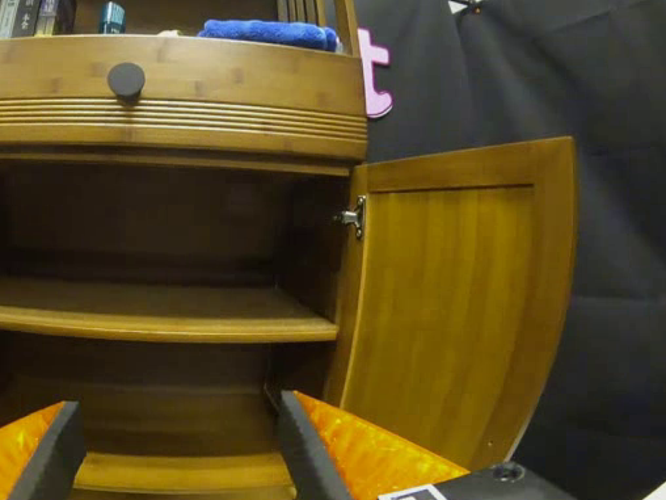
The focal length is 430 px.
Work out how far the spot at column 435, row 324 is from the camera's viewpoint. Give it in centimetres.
38.9 centimetres
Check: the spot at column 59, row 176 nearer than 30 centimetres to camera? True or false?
false
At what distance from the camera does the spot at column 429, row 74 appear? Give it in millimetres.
1193 millimetres
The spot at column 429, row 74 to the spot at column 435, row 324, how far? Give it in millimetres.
1077 millimetres
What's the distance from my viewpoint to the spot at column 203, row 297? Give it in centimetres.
65.9 centimetres
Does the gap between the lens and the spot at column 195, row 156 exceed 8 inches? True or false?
true
